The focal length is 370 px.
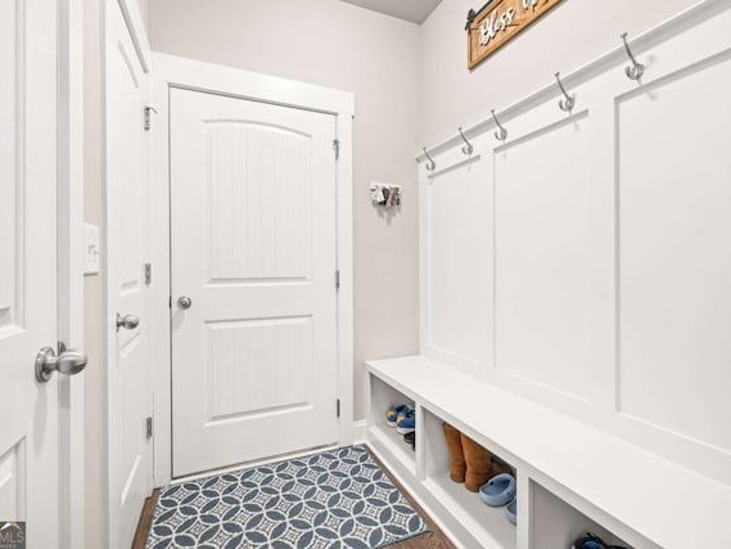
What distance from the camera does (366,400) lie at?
219cm

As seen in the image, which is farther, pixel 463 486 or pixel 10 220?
pixel 463 486

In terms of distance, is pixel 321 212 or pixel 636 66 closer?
pixel 636 66

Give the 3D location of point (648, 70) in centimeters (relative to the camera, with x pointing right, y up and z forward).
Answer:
(86, 62, 117)

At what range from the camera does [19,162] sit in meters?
0.63

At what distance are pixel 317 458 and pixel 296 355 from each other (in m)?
0.56

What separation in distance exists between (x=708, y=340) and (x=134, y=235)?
1.90 m

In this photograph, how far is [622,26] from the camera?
4.11 ft

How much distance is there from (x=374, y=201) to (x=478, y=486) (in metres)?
1.52

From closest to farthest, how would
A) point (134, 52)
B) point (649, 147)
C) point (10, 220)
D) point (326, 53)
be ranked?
point (10, 220)
point (649, 147)
point (134, 52)
point (326, 53)

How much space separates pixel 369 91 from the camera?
222 centimetres

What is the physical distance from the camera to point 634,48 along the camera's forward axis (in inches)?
46.8

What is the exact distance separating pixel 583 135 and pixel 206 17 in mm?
1813

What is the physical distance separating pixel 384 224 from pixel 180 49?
1.37 metres

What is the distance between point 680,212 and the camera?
1.11m

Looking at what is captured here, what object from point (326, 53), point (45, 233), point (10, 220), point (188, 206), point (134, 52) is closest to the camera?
point (10, 220)

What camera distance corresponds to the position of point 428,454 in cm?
169

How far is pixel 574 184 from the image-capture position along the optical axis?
4.57 feet

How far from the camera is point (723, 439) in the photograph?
101 centimetres

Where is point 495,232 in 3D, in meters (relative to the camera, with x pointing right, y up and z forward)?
(0.60, 0.20, 1.77)

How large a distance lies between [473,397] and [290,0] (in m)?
2.23

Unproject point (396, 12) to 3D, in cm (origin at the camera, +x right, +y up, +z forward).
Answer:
(18, 157, 225)

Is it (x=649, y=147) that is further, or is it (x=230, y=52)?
(x=230, y=52)
